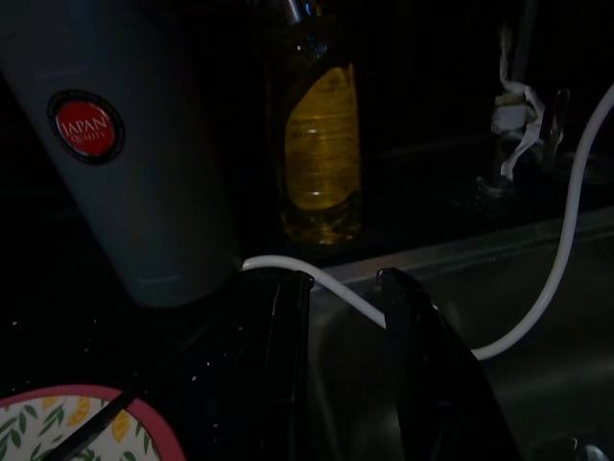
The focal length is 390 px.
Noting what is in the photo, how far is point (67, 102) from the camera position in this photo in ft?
0.783

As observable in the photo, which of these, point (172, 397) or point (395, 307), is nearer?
point (395, 307)

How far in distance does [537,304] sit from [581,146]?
161 millimetres

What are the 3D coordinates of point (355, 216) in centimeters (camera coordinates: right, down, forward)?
(4.6, -0.9, 40.5)

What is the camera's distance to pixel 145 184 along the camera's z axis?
10.70 inches

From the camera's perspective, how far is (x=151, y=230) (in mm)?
290

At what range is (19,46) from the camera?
0.742 feet

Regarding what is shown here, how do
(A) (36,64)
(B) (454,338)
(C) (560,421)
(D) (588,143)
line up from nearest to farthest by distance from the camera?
1. (B) (454,338)
2. (A) (36,64)
3. (D) (588,143)
4. (C) (560,421)

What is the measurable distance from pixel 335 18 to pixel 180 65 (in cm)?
13.1

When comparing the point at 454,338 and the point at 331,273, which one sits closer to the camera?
the point at 454,338

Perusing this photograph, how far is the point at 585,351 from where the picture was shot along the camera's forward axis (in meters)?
0.463

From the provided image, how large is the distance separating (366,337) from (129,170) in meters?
0.251

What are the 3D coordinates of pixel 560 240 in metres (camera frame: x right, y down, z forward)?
(0.256, 0.016, 0.397)

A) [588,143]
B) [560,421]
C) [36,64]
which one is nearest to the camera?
[36,64]

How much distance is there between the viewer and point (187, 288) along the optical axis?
322mm

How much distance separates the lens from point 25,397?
0.815ft

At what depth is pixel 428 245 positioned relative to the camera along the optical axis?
396 millimetres

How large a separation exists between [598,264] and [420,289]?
43.5 centimetres

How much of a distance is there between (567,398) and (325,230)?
34.3cm

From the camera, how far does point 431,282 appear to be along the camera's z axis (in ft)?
1.276

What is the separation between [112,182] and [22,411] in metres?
0.155

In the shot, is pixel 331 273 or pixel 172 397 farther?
pixel 331 273

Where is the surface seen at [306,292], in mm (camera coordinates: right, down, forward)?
(-1, 17, 98)
